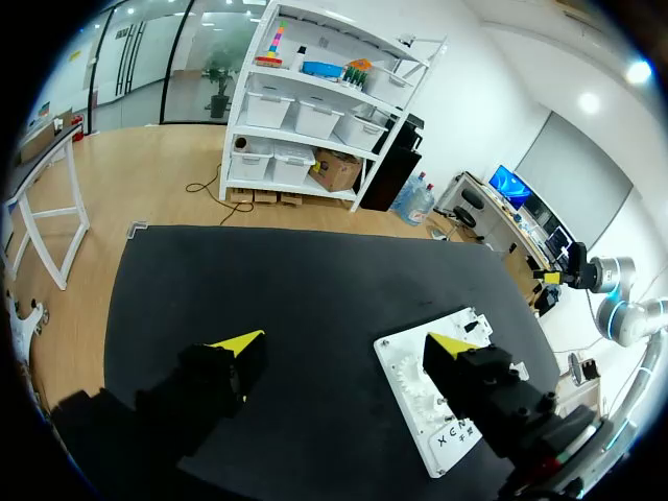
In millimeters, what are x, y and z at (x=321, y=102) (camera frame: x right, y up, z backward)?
(-157, 1077, -1281)

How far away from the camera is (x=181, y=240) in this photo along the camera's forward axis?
0.27m

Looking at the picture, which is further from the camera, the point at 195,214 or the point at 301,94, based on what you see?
the point at 301,94

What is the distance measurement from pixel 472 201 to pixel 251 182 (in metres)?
2.14

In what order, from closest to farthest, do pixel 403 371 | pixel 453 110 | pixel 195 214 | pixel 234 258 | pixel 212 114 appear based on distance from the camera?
pixel 403 371 < pixel 234 258 < pixel 195 214 < pixel 453 110 < pixel 212 114

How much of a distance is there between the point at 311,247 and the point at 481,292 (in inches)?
19.43

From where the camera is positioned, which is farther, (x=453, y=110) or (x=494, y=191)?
(x=494, y=191)

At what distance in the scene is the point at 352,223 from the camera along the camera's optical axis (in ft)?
5.74

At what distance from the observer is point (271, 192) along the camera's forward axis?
154.1 centimetres

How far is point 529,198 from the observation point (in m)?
2.12

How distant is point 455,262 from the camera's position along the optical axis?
58.1cm

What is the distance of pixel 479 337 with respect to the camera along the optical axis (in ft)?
1.29

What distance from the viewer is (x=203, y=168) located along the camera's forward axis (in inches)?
57.47

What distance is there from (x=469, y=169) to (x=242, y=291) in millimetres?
2943

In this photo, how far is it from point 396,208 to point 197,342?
7.139ft

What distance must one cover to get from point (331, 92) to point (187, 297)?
1734 mm

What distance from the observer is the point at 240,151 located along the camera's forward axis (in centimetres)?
117.5

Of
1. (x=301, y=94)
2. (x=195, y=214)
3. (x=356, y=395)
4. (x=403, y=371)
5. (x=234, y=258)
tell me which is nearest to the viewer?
(x=356, y=395)

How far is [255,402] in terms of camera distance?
0.19 m

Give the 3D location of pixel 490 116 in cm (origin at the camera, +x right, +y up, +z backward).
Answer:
(170.2, 162.1, -176.1)

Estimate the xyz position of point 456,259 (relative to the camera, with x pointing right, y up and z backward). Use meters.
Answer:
(0.335, -0.013, -0.596)

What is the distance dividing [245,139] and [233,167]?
0.681 feet

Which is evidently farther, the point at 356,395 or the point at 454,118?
the point at 454,118
